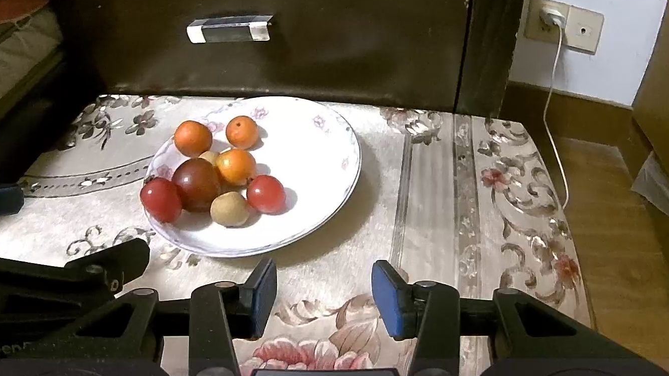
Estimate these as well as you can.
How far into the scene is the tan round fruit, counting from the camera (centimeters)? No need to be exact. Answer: 26 cm
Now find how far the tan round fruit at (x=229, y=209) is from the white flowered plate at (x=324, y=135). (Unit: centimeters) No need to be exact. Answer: 11 cm
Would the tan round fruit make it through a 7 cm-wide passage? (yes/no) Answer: yes
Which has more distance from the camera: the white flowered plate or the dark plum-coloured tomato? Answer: the white flowered plate
